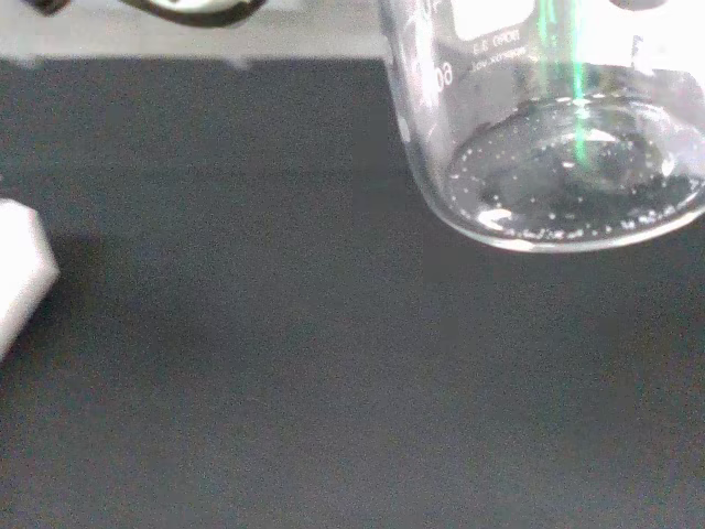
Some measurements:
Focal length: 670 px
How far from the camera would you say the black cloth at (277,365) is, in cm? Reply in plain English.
In camera coordinates, the black cloth at (277,365) has a depth of 39.9 centimetres.
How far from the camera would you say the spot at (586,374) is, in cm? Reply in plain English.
In camera coordinates, the spot at (586,374) has a depth of 39.4 centimetres.
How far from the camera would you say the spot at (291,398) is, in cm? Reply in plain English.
In camera coordinates, the spot at (291,398) has a depth of 37.7 centimetres.
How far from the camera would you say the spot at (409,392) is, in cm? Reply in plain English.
In camera coordinates, the spot at (409,392) has a depth of 38.1 centimetres.
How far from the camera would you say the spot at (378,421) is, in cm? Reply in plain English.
In camera coordinates, the spot at (378,421) has a depth of 36.4 centimetres.
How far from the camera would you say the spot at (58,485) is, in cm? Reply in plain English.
In camera coordinates, the spot at (58,485) has a depth of 33.2 centimetres.
